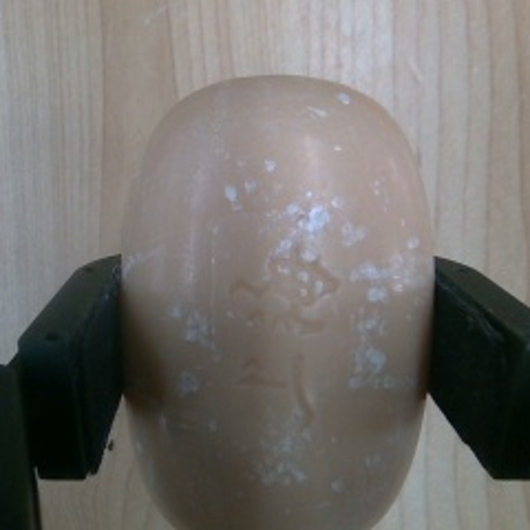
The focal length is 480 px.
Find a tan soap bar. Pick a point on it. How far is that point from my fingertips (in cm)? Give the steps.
Where the fingertips would meet: pixel (271, 292), depth ≈ 11.2 cm
Tan soap bar: pixel (277, 301), depth ≈ 6.7 cm
Ahead = object depth − fingertip depth = 6.7 − 11.2 = -4.5 cm
Right of the fingertips ≈ -0.3 cm
Down from the fingertips ≈ -0.1 cm
Total distance = √(ahead² + right² + down²) = √((-4.5)² + (-0.3)² + (-0.1)²) = 4.5 cm
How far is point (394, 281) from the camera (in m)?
0.072
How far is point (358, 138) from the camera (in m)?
0.075
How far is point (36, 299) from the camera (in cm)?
14.2
